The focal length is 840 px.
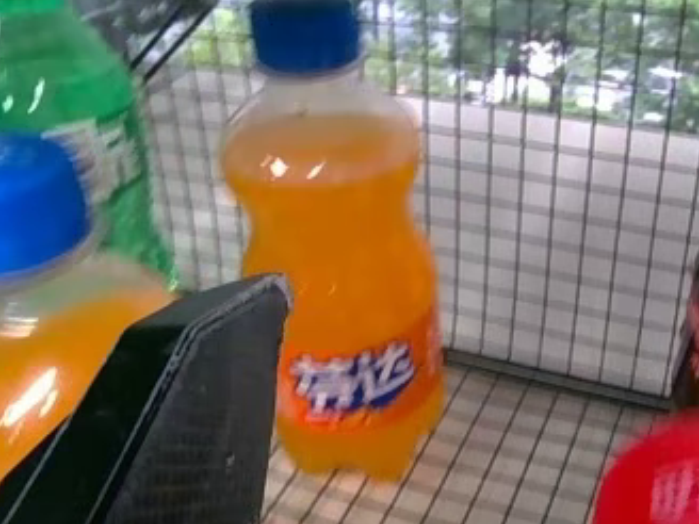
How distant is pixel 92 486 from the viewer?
64 mm

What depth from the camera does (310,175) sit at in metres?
0.252

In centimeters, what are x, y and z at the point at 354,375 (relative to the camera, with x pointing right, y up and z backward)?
(0.3, -4.0, -29.7)

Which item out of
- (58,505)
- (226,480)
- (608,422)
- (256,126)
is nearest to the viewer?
(58,505)

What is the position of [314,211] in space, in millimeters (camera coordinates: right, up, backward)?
(-10, 15, -260)

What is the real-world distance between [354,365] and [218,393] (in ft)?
0.704

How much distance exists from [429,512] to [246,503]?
0.717 feet

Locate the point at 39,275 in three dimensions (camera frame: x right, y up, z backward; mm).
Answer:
(-54, -2, -158)

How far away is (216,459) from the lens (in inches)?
3.20

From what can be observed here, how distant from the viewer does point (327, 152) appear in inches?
10.01

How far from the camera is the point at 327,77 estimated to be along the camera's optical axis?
0.843 feet

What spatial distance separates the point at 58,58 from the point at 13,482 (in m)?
0.285

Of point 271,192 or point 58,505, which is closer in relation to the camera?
point 58,505

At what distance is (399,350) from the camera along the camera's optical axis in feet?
1.002

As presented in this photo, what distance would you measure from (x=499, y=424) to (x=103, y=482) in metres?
0.276

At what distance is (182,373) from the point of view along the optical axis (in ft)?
0.247

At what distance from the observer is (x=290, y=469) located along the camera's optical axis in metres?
0.319

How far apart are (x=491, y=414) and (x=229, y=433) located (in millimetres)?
258

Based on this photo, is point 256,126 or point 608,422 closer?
point 256,126

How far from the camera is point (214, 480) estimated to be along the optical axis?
8.0 centimetres

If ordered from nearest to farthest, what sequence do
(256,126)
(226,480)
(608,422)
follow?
(226,480)
(256,126)
(608,422)

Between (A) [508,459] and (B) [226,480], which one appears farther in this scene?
(A) [508,459]

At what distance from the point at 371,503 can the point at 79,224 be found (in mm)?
176
